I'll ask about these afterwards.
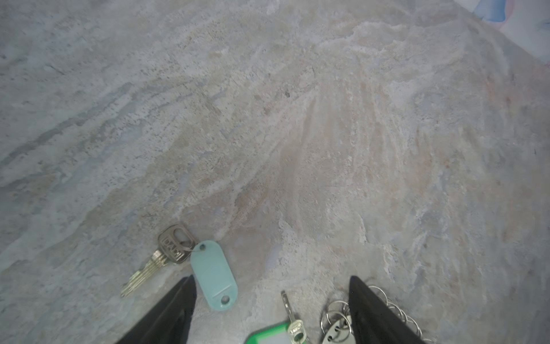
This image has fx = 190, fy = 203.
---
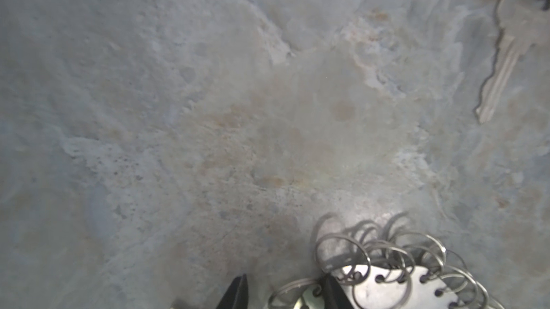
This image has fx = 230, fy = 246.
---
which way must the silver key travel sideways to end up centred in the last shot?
left

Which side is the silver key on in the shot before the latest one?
left

